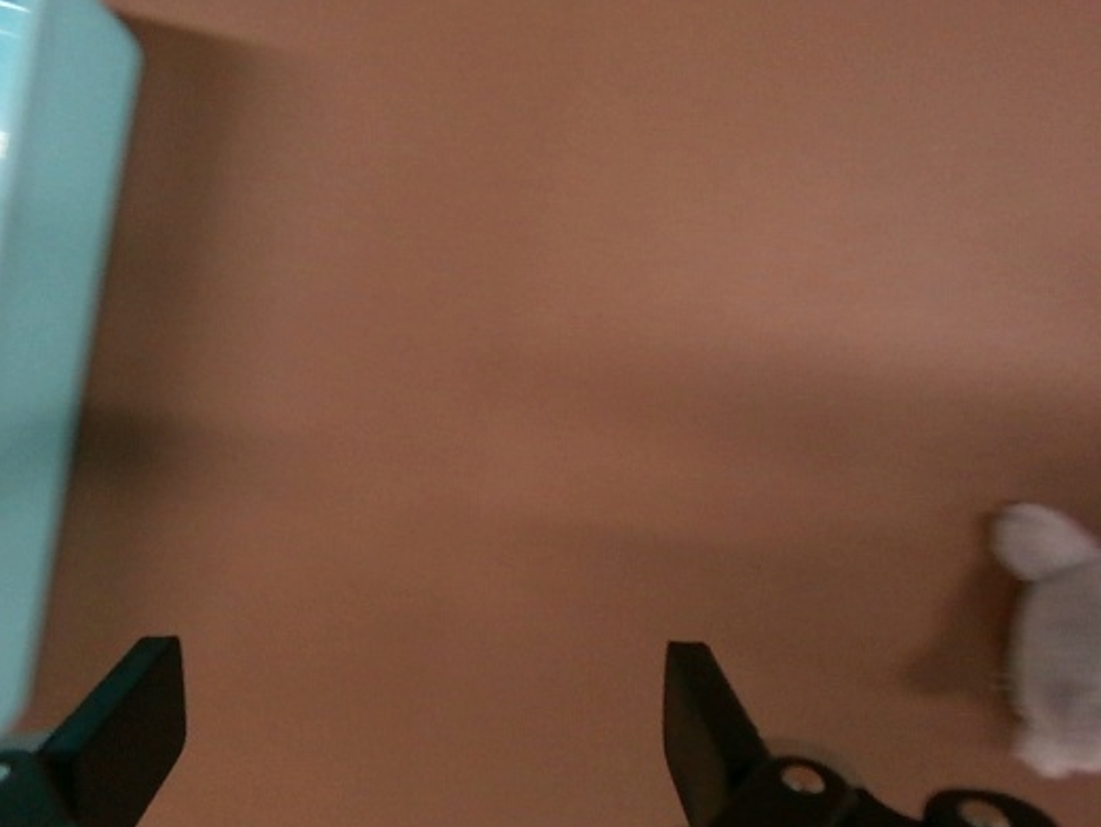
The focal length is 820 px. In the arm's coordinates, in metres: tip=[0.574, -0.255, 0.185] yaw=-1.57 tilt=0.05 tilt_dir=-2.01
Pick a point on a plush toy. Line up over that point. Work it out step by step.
Plush toy: pixel (1074, 665)
Spot straight below the gripper: (432, 476)
Gap right in the image ≈ 0.274 m
Gap up in the image ≈ -0.085 m
Image right, in the arm's axes = (cos(yaw), sin(yaw)) = (cos(-1.57), sin(-1.57)) = (0.001, -1.000)
Image up, in the arm's axes = (-sin(yaw), cos(yaw)) = (1.000, 0.001)
Move = gap right × image right + gap up × image up = 0.274 × (0.001, -1.000) + (-0.085) × (1.000, 0.001) = (-0.085, -0.274) m
New position = tip + move = (0.574, -0.255) + (-0.085, -0.274) = (0.489, -0.529) m
Length of the move = √((-0.085)² + (-0.274)²) = 0.287 m
Lined up to begin with (within 0.02 m)? 0.287 ≥ 0.02, so no
